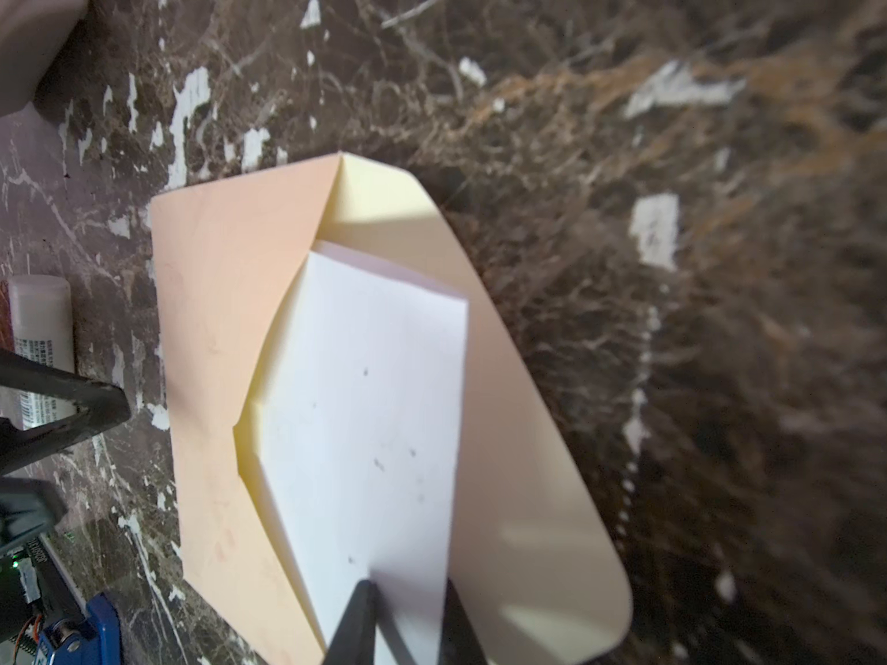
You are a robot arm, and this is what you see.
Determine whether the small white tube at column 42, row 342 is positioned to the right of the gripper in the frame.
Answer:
Nope
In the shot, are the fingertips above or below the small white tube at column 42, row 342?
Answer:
Below
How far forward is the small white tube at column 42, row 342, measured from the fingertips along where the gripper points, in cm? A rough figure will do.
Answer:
13 cm
